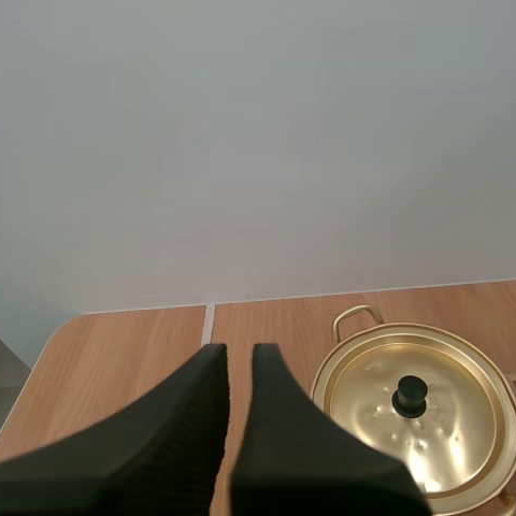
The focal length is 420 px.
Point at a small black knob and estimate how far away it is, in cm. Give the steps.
Location: (409, 398)
Endpoints: (408, 417), (411, 375)
Size in the image = sqrt((411 - 408)**2 + (417 - 375)**2) = 42 px
True size ~ 3.4 cm
Depth = focal length * true size / size in the image = 420 * 3.4 / 42 = 34.0 cm
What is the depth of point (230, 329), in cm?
52.8
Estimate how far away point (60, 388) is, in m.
0.49
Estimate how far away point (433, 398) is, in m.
0.35
